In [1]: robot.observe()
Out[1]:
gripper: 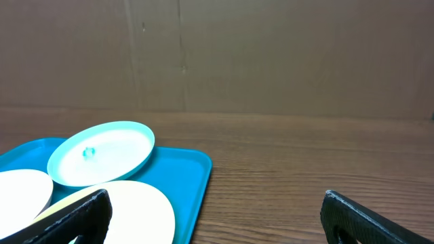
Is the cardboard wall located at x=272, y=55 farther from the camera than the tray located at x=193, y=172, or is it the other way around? the cardboard wall
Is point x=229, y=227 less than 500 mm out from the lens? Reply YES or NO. YES
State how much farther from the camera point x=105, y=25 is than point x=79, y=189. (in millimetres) 232 mm
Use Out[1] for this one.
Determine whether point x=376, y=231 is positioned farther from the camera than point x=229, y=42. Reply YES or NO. NO
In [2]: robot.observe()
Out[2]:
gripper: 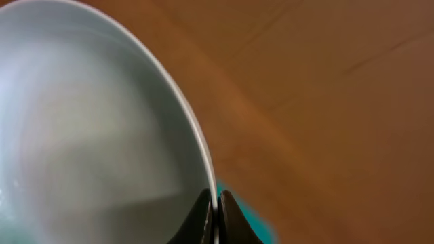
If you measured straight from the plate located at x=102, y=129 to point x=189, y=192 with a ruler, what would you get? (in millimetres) 57 mm
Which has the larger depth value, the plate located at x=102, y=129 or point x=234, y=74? point x=234, y=74
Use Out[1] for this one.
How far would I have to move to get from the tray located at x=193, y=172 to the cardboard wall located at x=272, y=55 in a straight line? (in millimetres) 354 mm
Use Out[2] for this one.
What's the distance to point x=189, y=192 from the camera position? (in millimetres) 106 mm
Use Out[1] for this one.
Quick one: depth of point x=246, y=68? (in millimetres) 574 mm
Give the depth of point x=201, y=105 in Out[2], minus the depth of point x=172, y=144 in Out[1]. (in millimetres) -95 mm
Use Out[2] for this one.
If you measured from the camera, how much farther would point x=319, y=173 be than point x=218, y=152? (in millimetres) 146 mm
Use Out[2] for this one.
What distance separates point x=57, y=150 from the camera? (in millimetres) 122 mm
